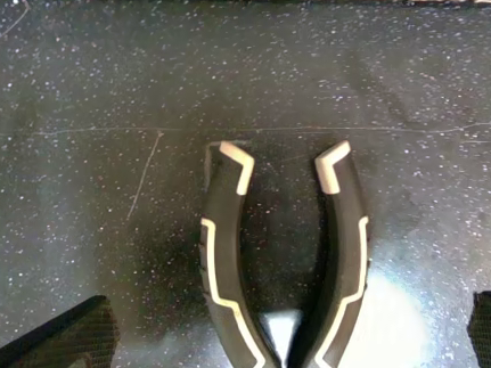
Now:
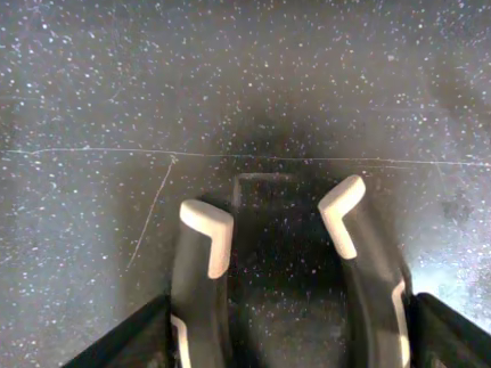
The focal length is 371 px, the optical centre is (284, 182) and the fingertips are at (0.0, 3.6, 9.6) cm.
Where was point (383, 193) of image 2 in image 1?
[315, 151]
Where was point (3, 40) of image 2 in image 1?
[26, 50]
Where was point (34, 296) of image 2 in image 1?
[56, 243]
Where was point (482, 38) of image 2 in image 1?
[377, 39]
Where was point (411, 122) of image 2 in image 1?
[331, 100]
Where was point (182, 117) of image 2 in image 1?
[165, 103]
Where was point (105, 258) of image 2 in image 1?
[110, 210]
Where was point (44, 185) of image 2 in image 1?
[61, 157]
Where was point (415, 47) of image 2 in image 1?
[330, 46]
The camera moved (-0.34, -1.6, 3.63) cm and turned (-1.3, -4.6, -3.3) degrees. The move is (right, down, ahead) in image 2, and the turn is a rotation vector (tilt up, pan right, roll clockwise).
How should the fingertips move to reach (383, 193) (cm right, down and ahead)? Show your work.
In image 1: (315, 151)
Lens distortion: small
Without the rotation = (315, 151) rotated by (1.3, 4.6, 3.3) degrees = (347, 145)
Parallax in y = 145 − 193 = -48 px
Pixels from centre = 145 − 182 = -37 px
Depth = (focal length × move down − pixels from centre × move ahead) / parallax = (371 × (-1.6) − (-37) × 3.63) / (-48) = (-593.6 − (-134.31)) / (-48) = -459.29 / (-48) = 9.6 cm
Right of the camera = (x − centre x) × depth / focal length = (383 − 284) × 9.6 / 371 = 2.6 cm
Down from the camera = (y − centre y) × depth / focal length = (193 − 182) × 9.6 / 371 = 0.3 cm
From the fingertips = (right, down, depth) − fingertips = (2.6, 0.3, 9.6) − (0.0, 3.6, 9.6) = (2.6, -3.3, 0.0) cm
Would closing now pinch that exact spot? no
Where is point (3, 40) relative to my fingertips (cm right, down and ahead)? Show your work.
In image 1: (26, 50)
Lens distortion: small
Without the rotation = (26, 50) rotated by (1.3, 4.6, 3.3) degrees = (74, 34)
Parallax in x = 74 − 3 = 71 px
Pixels from centre = 74 − 284 = -210 px
Depth = (focal length × move right − pixels from centre × move ahead) / parallax = (371 × (-0.34) − (-210) × 3.63) / 71 = (-126.14 − (-762.3)) / 71 = 636.16 / 71 = 9.0 cm
Right of the camera = (x − centre x) × depth / focal length = (3 − 284) × 9.0 / 371 = -6.8 cm
Down from the camera = (y − centre y) × depth / focal length = (40 − 182) × 9.0 / 371 = -3.4 cm
From the fingertips = (right, down, depth) − fingertips = (-6.8, -3.4, 9.0) − (0.0, 3.6, 9.6) = (-6.8, -7.0, -0.6) cm
Would closing now pinch that exact spot? no
